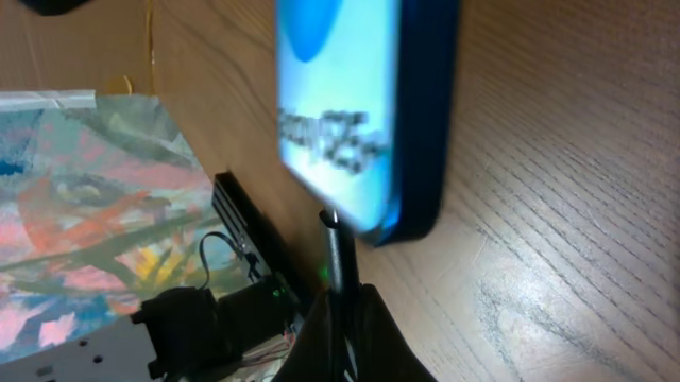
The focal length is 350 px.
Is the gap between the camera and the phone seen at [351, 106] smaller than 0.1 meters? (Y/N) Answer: Y.
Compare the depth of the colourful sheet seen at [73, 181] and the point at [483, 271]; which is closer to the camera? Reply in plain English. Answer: It looks like the point at [483, 271] is nearer.
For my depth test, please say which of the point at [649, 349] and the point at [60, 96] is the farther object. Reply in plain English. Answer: The point at [60, 96] is the more distant one.
